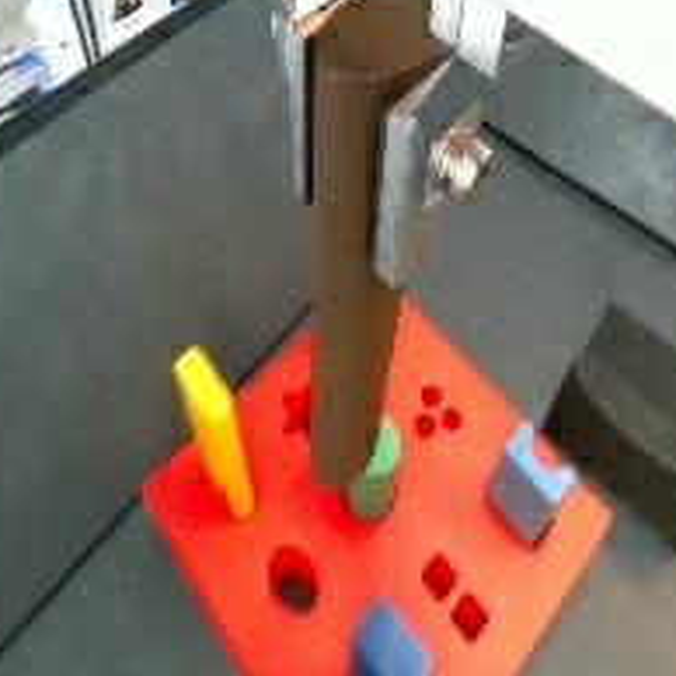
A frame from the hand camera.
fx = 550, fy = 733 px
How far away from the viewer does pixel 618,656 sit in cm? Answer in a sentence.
Pixel 618,656 appears at a camera distance of 37.9 cm.

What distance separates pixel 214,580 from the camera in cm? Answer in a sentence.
From the viewpoint of this photo, pixel 214,580 is 35.1 cm away.

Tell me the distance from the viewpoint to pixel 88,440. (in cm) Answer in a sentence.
In this image, the depth of pixel 88,440 is roughly 40.1 cm.

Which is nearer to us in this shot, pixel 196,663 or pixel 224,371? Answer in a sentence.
Between pixel 196,663 and pixel 224,371, the lens is nearest to pixel 196,663.

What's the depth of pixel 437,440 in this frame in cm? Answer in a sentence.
Along the camera's viewing axis, pixel 437,440 is 39.8 cm out.

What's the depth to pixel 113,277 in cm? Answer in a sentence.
As far as I can tell, pixel 113,277 is 40.9 cm from the camera.

